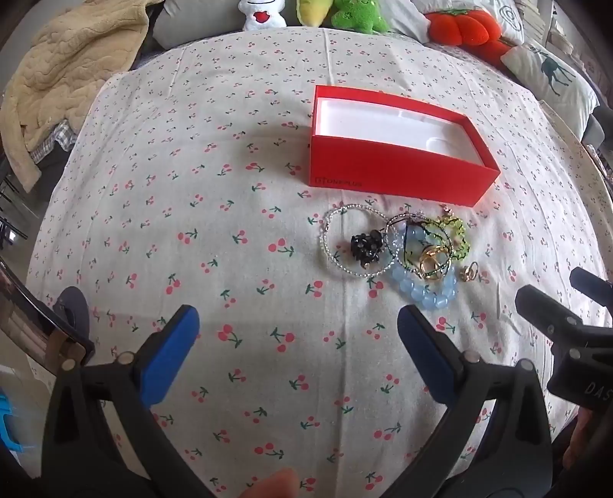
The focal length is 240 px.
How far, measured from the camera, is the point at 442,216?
0.614ft

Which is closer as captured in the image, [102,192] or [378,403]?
[378,403]

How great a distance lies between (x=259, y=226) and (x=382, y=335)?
4.79 inches

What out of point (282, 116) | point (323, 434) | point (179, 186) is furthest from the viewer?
point (282, 116)

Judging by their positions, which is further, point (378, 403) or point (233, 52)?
point (233, 52)

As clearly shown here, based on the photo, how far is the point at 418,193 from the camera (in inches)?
7.58

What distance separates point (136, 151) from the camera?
0.816ft

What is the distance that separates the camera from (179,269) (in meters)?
0.170

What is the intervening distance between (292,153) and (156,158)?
0.162 meters

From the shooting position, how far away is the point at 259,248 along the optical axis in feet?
0.581

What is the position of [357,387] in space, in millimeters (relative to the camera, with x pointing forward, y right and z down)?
(124, 38, 92)

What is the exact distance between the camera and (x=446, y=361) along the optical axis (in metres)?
0.061

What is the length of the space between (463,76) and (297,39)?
0.358 m

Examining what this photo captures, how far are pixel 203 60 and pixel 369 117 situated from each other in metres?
0.360

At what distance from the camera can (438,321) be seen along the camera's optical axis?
0.476 ft

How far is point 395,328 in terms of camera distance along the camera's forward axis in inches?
5.65

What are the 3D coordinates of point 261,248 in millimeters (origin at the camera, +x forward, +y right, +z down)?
(177, -26, 5)
